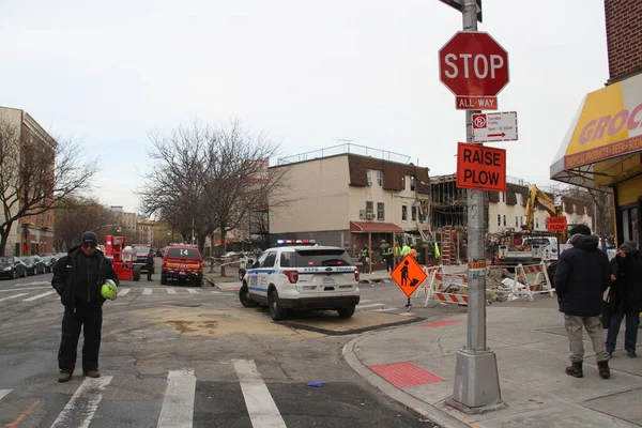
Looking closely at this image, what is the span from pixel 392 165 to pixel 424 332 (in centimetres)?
3249

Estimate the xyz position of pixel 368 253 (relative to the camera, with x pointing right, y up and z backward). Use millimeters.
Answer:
(3475, -2850, -36625)

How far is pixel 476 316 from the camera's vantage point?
5.34 meters

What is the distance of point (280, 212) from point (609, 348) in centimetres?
3690

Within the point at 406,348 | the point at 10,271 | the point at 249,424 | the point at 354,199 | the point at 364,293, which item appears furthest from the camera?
the point at 354,199

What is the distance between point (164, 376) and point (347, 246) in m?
31.1

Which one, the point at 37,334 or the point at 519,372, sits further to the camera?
the point at 37,334

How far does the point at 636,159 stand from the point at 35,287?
23.0 m

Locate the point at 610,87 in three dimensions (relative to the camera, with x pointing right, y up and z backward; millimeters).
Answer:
(5289, 2317, -9172)

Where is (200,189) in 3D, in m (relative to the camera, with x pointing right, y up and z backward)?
(-7.79, 1.56, -32.50)

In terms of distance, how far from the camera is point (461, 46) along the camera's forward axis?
18.4 feet

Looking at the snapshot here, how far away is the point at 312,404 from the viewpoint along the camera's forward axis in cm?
562

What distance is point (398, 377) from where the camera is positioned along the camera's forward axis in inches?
270

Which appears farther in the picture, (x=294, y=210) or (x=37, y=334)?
(x=294, y=210)

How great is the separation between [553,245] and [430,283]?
16.1 metres

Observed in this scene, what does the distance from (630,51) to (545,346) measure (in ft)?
19.7

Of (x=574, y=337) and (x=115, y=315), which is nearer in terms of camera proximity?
(x=574, y=337)

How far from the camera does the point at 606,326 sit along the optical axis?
22.1 ft

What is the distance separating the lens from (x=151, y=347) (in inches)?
339

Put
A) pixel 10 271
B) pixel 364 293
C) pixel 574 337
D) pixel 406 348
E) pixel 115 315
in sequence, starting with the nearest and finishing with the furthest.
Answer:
pixel 574 337 < pixel 406 348 < pixel 115 315 < pixel 364 293 < pixel 10 271

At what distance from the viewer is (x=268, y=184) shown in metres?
35.8

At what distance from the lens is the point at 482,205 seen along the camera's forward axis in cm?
546

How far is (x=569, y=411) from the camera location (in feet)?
16.7
